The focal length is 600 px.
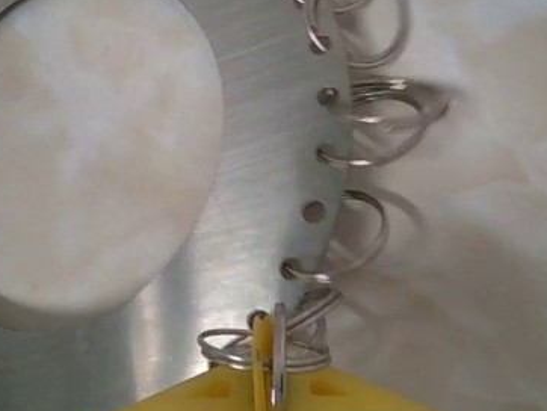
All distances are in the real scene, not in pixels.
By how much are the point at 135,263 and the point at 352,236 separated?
4.9 centimetres

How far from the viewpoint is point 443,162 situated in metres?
0.119

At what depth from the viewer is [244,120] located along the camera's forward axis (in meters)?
0.127

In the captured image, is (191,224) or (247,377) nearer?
(247,377)

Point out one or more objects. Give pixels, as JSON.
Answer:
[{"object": "keyring", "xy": [324, 38]}]

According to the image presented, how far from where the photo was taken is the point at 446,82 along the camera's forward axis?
121mm

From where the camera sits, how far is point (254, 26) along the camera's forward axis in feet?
0.438

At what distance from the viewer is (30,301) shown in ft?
0.458

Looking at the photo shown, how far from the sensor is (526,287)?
111 mm

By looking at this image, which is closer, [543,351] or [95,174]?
[543,351]

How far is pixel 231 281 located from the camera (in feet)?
0.390

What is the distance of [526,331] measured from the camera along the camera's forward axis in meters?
0.110

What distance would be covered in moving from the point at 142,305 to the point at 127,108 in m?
0.047

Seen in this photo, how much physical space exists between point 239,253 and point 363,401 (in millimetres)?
48

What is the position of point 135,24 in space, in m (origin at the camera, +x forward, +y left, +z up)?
(0.143, 0.034, 0.044)

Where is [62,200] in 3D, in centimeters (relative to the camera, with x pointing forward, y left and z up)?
(14.1, 5.0, 0.1)

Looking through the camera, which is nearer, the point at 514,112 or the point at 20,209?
the point at 514,112

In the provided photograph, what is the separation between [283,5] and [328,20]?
0.012m
